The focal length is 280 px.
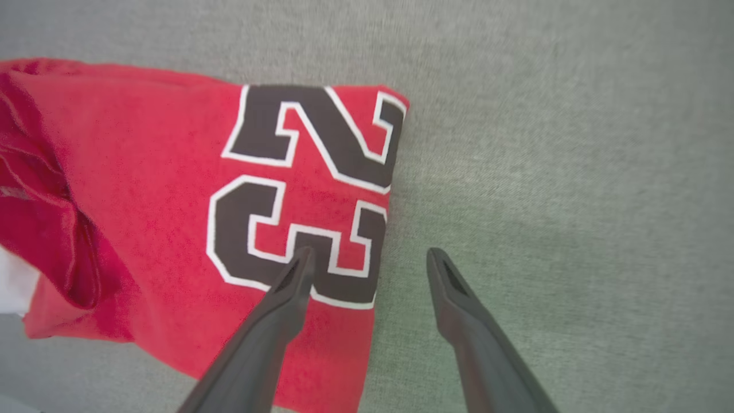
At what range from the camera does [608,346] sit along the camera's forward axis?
0.425 ft

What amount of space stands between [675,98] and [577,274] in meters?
0.101

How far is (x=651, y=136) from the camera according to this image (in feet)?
0.433

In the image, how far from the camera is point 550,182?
0.134 meters

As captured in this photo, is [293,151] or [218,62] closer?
[293,151]

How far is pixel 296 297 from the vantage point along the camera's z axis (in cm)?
8.2

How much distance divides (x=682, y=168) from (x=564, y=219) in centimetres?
6.4

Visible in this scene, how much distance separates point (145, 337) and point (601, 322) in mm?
216

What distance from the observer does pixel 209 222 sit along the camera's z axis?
4.46 inches

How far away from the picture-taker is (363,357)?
0.384ft

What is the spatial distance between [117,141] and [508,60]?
7.24 inches

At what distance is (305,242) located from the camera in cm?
10.8

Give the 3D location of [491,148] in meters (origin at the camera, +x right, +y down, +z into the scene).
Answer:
(0.060, -0.027, 0.137)

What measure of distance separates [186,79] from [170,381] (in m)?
0.163

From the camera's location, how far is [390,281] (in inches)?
5.45

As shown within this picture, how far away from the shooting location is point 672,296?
5.04 inches

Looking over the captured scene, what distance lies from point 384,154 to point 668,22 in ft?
0.548

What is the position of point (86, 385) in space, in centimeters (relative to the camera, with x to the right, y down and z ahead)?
(-17.2, 11.1, 16.4)

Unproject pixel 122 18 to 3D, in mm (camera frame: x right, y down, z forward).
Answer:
(-143, -110, 159)
